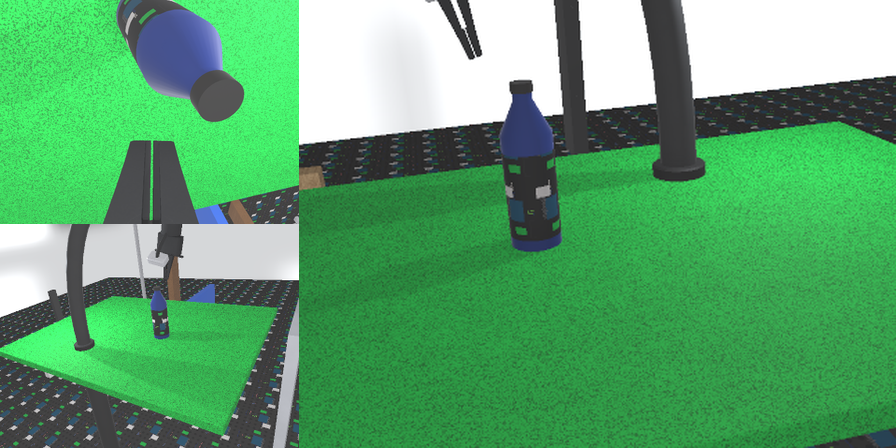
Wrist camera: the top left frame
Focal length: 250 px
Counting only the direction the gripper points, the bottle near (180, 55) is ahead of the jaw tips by 7.9 cm.
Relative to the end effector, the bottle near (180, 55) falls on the right.
